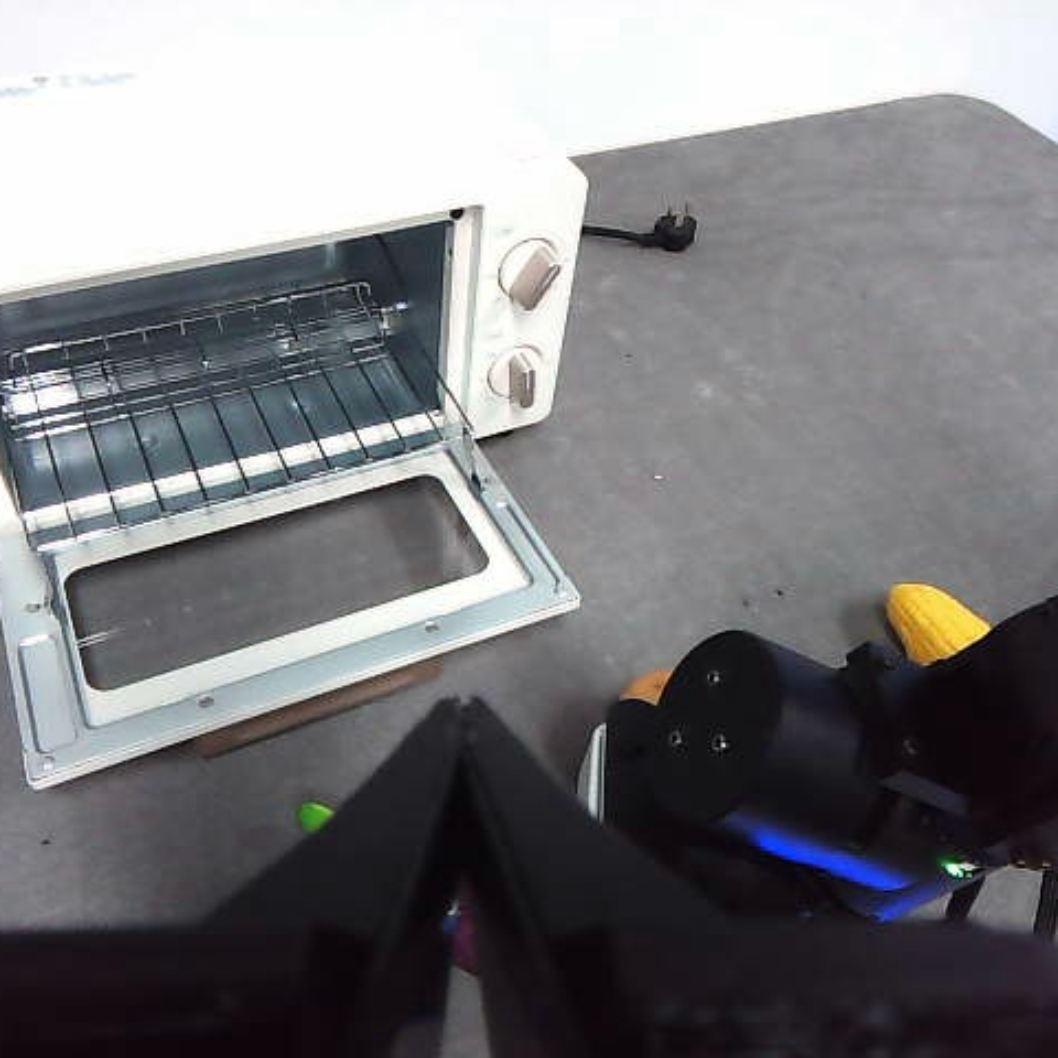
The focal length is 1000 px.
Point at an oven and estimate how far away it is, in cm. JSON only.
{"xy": [201, 375], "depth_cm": 65.7}
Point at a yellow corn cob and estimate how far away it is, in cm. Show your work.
Pixel: (935, 627)
Opposite edges: (900, 633), (956, 599)
Size in pixels = √((956 - 900)² + (633 - 599)²) = 66 px
True size ≈ 3.7 cm
Distance = focal length × true size / size in pixels = 1000 × 3.7 / 66 = 56.1 cm
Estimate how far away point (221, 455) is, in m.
0.615
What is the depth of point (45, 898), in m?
0.475
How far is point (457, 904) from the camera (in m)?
0.117
